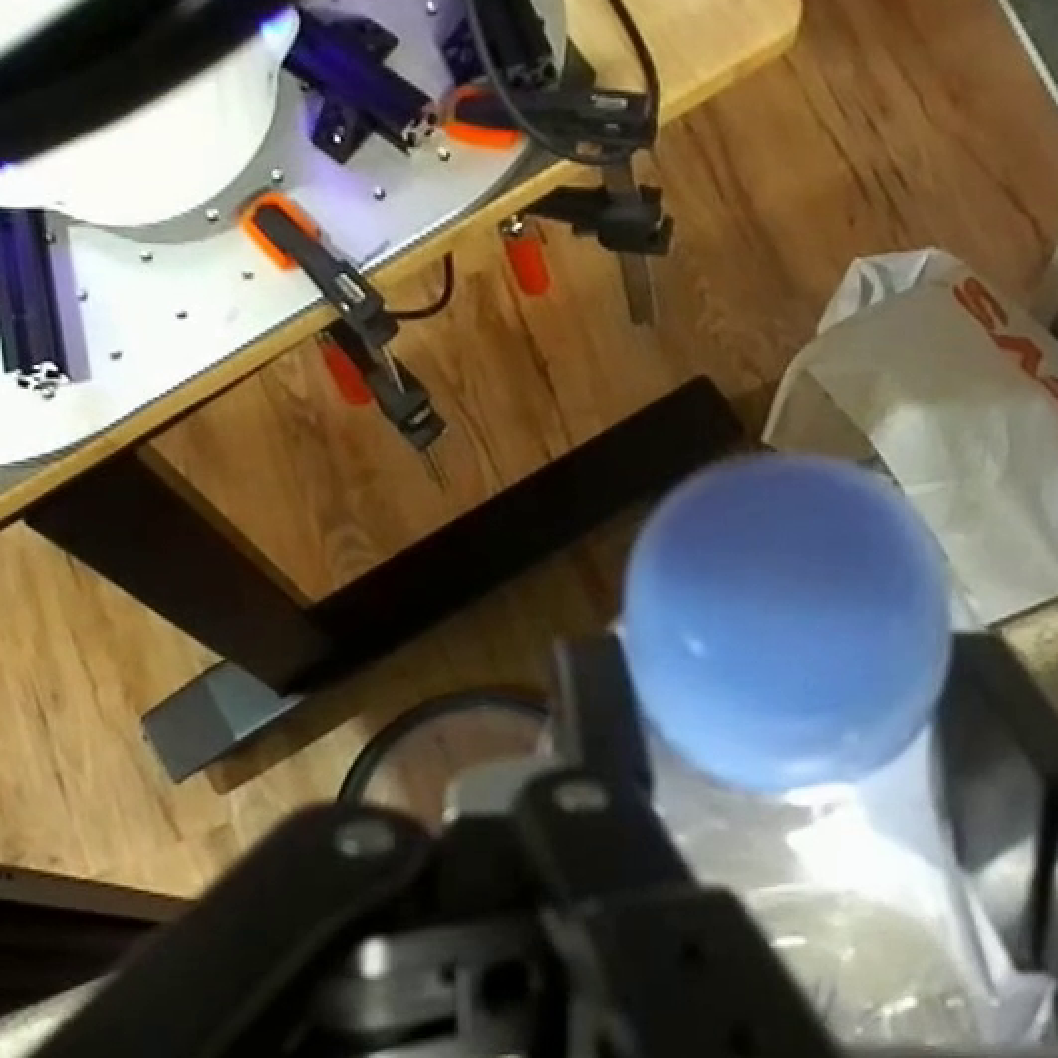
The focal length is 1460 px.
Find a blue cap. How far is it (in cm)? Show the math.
Pixel: (784, 618)
Edge pixels: (787, 457), (787, 790)
Size in the image = 790 - 457 = 333 px
Physical size ≈ 3.6 cm
Depth = focal length · physical size / size in the image = 1460 · 3.6 / 333 = 15.8 cm
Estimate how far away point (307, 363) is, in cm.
167.6
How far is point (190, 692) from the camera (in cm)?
151.4
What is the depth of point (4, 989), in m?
0.70
